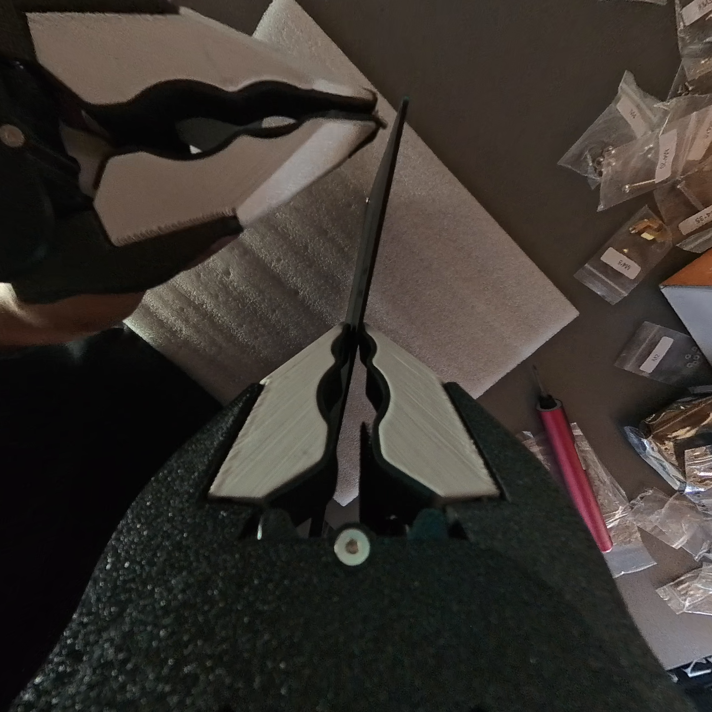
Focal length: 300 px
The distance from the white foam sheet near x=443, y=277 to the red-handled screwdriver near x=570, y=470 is 0.203 m.
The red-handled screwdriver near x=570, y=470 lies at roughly 0.263 m from the camera.
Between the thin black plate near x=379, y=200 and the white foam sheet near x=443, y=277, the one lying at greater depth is the white foam sheet.
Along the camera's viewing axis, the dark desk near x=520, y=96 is 0.206 m out.
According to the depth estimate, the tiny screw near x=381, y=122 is 0.114 m from the camera.
